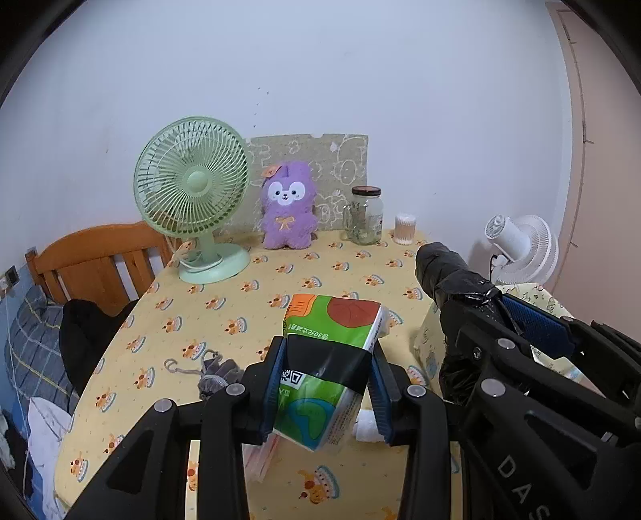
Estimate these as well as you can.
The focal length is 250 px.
1. Would the NumPy slice img[:, img.shape[1] // 2:] include the green desk fan?
[A] no
[B] yes
A
2. Suppose a robot must pull the grey drawstring pouch, not push it, so it lines up with the image centre. Which side of the grey drawstring pouch should the gripper hold, right or left?
[A] right
[B] left
A
3. Cropping steadily from the right border, which object starts losing pixels first: the green desk fan or the green tissue pack?
[A] the green tissue pack
[B] the green desk fan
A
4. I want a half-size crop that includes the grey drawstring pouch. Which half do I discard, right or left?
[A] right
[B] left
A
5. If the green tissue pack were put where the purple plush is and the purple plush where the green tissue pack is, would the purple plush be moving toward the camera?
[A] yes
[B] no
A
